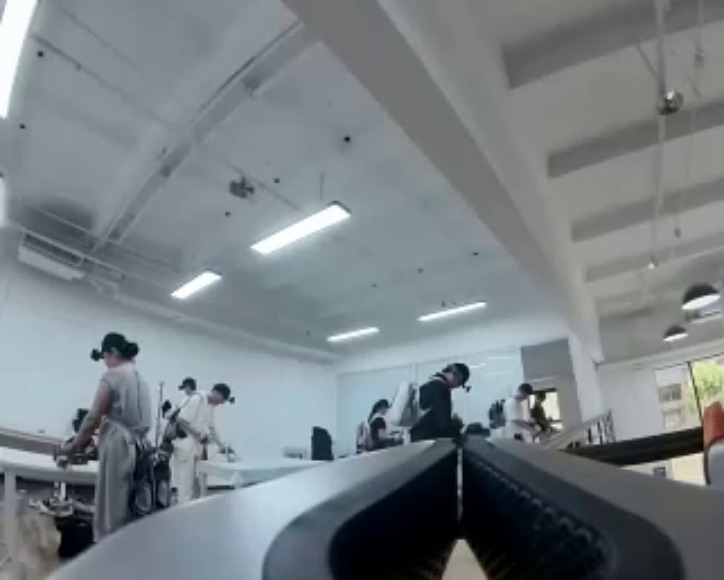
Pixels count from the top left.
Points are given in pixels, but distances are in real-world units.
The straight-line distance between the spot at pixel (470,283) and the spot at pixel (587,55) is 473 centimeters.
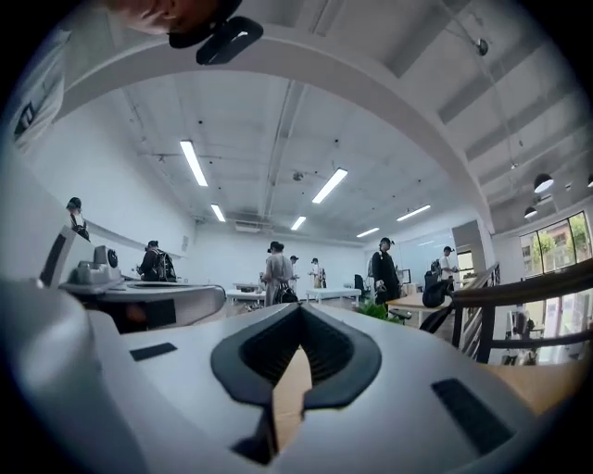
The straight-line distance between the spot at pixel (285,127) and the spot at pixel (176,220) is 454 centimeters.
